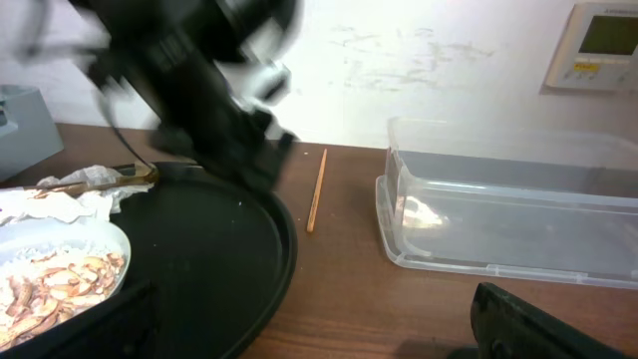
**Is the food near (56, 285) positioned on the left of my jaws?**
yep

**Considering only straight-line distance, is the wooden chopstick near (320, 178) more than 90 centimeters from the gripper's fingertips?**
nope

**The food near (56, 285) is the target. Does the wooden chopstick near (320, 178) need to go farther from the camera or closer to it to reach it? Answer with one word.**
closer

**To drag the wooden chopstick near (320, 178) across to the food near (56, 285), does it go up or down in the image?**
down

